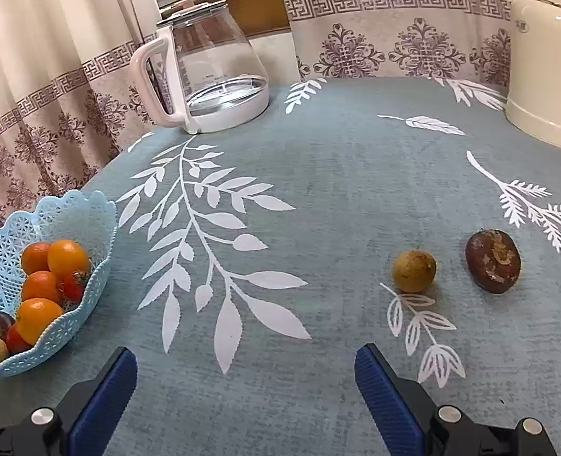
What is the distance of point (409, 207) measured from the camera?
0.241m

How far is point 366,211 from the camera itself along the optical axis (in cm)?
24.8

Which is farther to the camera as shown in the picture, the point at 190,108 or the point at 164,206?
the point at 190,108

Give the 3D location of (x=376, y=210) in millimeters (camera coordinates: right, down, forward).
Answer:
(75, -15, 246)

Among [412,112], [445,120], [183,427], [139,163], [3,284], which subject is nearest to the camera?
[183,427]

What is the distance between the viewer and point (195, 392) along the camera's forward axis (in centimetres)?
15.5

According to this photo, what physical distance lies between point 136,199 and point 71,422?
0.302 m

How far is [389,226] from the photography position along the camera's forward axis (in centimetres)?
23.1

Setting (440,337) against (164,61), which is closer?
(440,337)

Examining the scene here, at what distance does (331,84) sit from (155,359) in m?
0.487

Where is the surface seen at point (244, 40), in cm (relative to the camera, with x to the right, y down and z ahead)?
(-4.6, -28.4, 42.6)

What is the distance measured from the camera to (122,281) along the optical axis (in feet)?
0.784

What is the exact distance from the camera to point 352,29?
1.659ft

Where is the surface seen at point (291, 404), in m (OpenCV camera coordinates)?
(0.007, 0.087, 0.144)

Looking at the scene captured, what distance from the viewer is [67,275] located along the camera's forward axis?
0.714 ft

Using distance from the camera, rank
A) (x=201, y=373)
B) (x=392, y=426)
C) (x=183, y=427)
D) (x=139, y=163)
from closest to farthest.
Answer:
(x=392, y=426), (x=183, y=427), (x=201, y=373), (x=139, y=163)

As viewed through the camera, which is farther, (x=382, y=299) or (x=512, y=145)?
(x=512, y=145)

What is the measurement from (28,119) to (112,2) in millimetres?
381

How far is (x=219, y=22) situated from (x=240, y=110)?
0.137m

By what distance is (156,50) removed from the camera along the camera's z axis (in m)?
0.362

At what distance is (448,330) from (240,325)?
0.124 metres

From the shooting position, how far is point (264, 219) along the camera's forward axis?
26.2cm

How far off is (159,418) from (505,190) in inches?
12.31
